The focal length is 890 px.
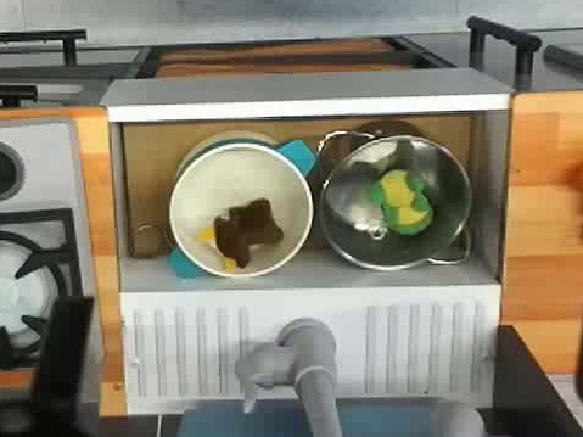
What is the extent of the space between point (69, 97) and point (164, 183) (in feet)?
0.375

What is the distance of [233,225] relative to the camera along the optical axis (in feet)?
2.688

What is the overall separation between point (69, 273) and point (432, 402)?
1.136 ft

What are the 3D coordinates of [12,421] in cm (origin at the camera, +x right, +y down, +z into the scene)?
(-3.5, 2.6, 10.9)

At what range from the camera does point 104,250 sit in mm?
752

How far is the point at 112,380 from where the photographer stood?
798 millimetres

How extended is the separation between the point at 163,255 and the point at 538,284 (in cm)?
33.2

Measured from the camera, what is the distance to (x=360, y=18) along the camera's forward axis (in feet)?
4.390

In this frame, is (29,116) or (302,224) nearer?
(29,116)

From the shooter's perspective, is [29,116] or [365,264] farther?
[365,264]

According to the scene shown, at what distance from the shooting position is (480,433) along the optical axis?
757 mm

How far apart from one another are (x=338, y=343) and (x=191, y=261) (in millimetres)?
152

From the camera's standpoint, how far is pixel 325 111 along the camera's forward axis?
74.0 centimetres

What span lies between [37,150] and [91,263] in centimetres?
10.8

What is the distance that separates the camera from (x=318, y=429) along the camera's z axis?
2.255 ft

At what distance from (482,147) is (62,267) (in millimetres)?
378

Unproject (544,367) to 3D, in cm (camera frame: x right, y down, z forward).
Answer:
(22.3, 13.2, 82.1)

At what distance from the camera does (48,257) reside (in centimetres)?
73.8

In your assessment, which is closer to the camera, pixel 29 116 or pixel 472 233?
pixel 29 116

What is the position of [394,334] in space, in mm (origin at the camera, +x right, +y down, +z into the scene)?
(90, 102, 801)

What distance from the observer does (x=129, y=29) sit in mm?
1323
